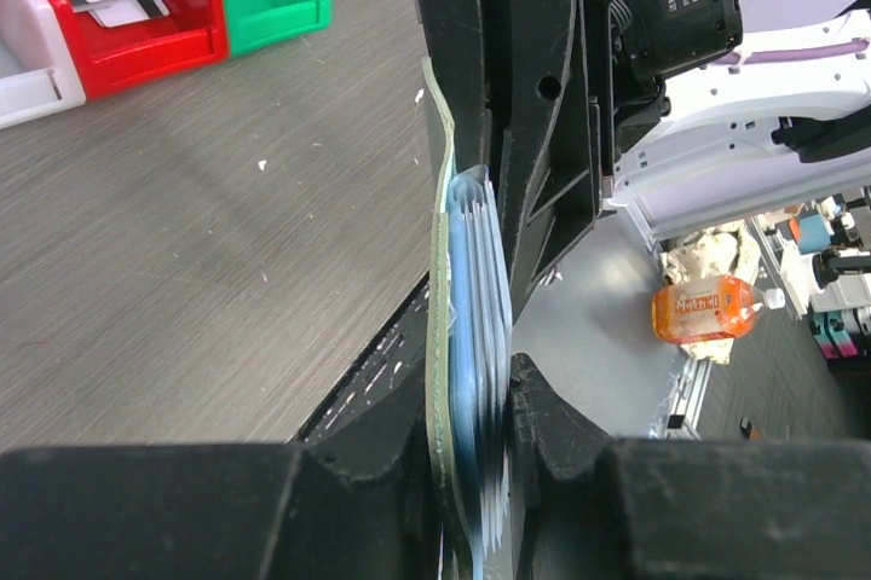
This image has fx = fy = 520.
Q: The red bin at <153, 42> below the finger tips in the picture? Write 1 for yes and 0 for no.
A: 0
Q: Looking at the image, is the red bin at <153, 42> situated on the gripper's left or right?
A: left
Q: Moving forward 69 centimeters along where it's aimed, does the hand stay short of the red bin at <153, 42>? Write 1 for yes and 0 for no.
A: 0
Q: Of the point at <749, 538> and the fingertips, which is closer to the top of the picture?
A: the fingertips
